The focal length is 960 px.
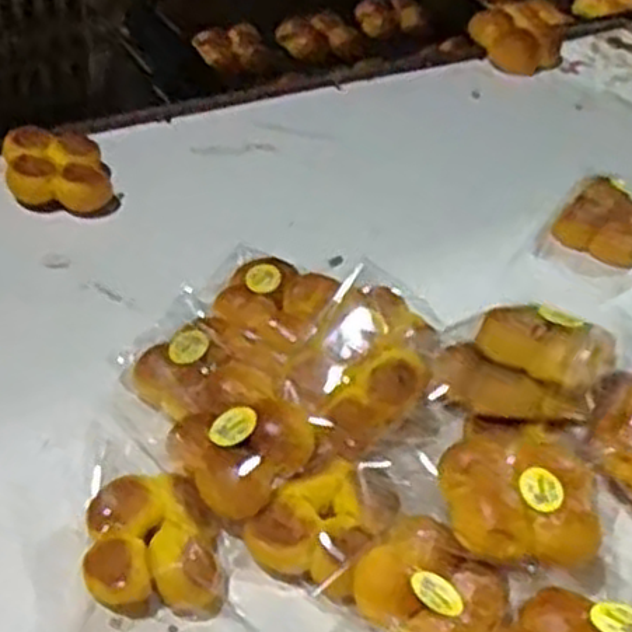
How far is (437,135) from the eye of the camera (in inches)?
49.46

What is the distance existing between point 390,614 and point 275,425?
169mm

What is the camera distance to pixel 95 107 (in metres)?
1.160

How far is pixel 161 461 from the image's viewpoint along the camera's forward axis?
80.7 centimetres

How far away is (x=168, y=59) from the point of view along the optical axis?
5.885 ft

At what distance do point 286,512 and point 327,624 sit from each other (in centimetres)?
8.9

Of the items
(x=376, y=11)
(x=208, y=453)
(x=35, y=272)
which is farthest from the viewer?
(x=376, y=11)

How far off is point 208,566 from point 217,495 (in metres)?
0.056

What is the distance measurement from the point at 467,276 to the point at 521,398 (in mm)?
260

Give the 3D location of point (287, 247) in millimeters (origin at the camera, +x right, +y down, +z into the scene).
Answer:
(-33, -71, 1052)

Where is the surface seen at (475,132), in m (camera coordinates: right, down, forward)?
(0.192, -0.223, 1.267)

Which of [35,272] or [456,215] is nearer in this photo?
[35,272]

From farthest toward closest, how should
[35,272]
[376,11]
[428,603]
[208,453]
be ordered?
1. [376,11]
2. [35,272]
3. [208,453]
4. [428,603]

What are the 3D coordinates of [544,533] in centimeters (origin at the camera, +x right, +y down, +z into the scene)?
(16.2, 15.8, 70.8)

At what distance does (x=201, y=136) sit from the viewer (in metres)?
1.145

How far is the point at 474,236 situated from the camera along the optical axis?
1.150 metres

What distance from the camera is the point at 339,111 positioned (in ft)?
4.115

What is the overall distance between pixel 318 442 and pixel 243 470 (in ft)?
0.236

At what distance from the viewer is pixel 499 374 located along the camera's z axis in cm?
83.0

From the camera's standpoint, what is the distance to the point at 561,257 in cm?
106.5

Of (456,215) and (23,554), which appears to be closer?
(23,554)

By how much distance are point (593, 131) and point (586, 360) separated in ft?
1.857
